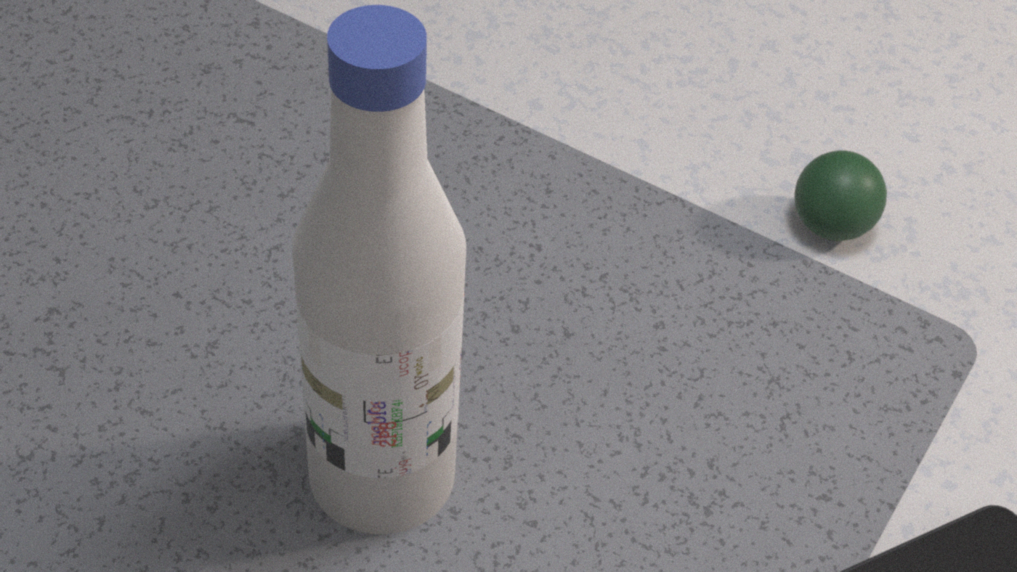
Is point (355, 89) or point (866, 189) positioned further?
point (866, 189)

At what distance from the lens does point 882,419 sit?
0.672 meters

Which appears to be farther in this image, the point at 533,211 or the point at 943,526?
the point at 533,211

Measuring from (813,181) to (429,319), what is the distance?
0.856 feet

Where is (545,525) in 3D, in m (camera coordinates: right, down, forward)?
(0.015, 0.097, 0.627)

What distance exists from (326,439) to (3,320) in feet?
0.615

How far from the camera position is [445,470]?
61.3 centimetres

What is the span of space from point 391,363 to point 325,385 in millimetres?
33

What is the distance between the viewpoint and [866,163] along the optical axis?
2.362 feet

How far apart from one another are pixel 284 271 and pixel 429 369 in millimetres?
180

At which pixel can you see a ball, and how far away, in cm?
(840, 195), 71.2 cm

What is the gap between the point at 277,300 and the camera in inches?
27.48

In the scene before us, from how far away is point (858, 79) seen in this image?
822mm

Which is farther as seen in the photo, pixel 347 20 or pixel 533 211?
pixel 533 211

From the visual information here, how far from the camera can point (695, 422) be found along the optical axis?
2.184ft

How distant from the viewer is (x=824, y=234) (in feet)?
2.385

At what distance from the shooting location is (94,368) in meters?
0.667

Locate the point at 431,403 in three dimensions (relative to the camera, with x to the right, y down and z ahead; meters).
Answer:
(-0.028, 0.043, 0.568)
